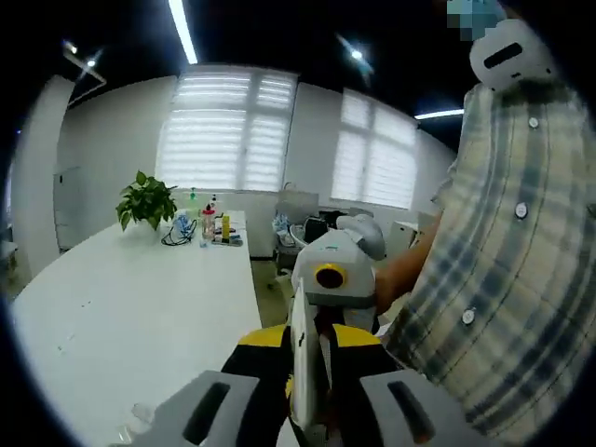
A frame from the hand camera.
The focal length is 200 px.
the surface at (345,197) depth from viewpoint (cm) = 278.5
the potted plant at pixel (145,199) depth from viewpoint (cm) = 70.3
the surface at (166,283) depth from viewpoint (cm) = 52.1
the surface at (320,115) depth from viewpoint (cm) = 236.4
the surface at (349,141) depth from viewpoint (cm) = 256.8
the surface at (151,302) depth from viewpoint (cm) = 41.5
